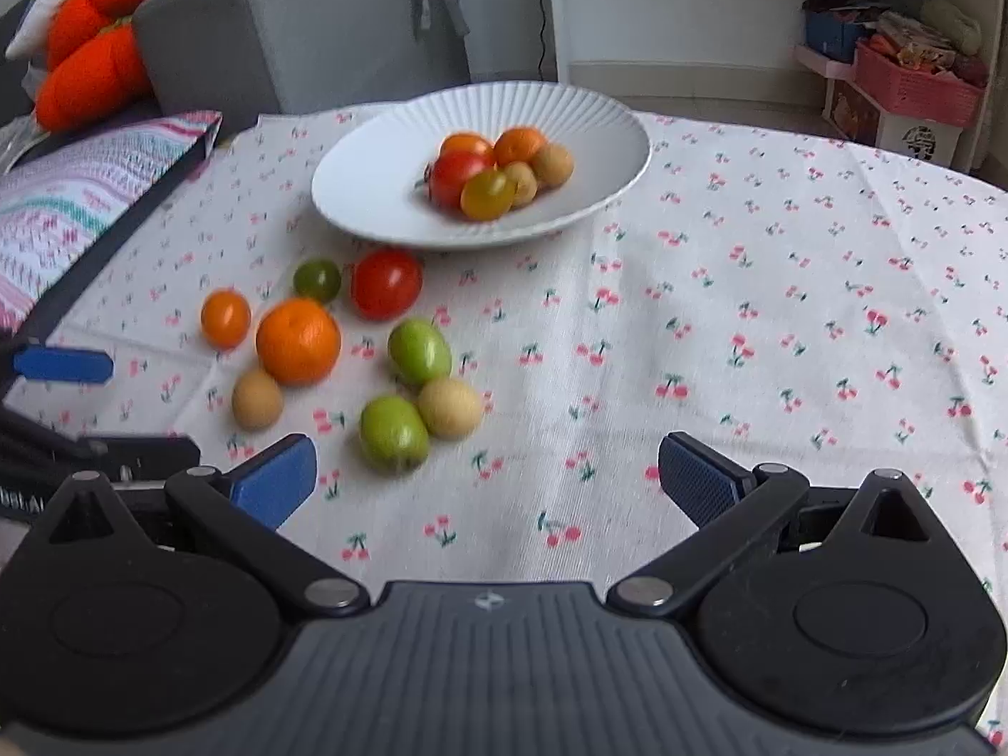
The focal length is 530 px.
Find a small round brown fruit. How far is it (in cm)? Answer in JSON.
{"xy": [553, 163], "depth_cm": 29.9}
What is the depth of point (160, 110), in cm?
53.6
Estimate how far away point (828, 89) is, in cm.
105.2
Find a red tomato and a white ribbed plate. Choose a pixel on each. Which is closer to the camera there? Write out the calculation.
Red tomato: pixel (386, 278), depth ≈ 26.0 cm
White ribbed plate: pixel (367, 192), depth ≈ 32.2 cm
Depths: 26.0 < 32.2
Closer: red tomato
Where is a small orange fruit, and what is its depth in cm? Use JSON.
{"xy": [299, 336], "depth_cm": 22.9}
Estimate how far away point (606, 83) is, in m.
1.256
